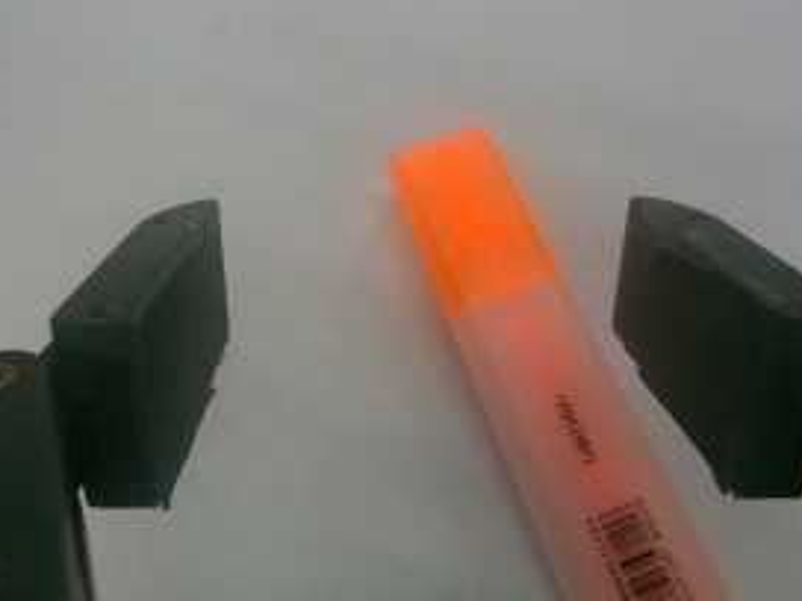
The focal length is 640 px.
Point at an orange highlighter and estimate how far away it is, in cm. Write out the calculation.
Pixel: (623, 546)
Opposite edges: (488, 413), (601, 355)
Span in pixels = √((601 − 488)² + (413 − 355)²) = 127 px
Real span ≈ 2.3 cm
Distance = focal length × real span / span in pixels = 640 × 2.3 / 127 = 11.6 cm
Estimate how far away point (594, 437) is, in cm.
11.3
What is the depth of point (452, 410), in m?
0.13
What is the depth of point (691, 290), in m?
0.09
